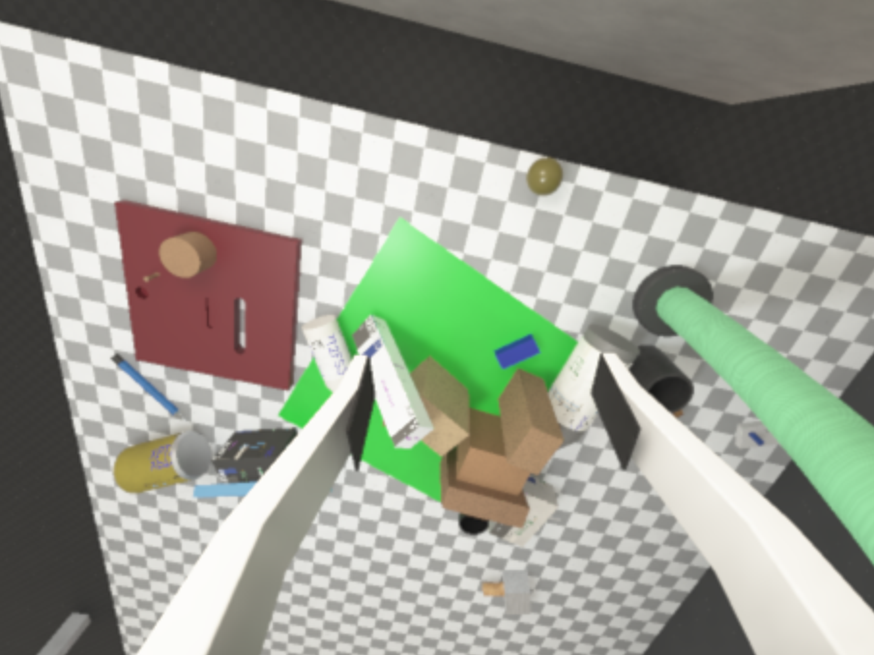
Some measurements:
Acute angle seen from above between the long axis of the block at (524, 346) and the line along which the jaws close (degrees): 28°
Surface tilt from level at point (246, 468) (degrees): 2°
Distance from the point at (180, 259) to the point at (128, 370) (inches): 9.3 inches
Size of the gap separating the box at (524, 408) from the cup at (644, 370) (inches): 4.2 inches
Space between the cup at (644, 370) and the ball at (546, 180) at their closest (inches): 9.5 inches
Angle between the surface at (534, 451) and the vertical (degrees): 90°
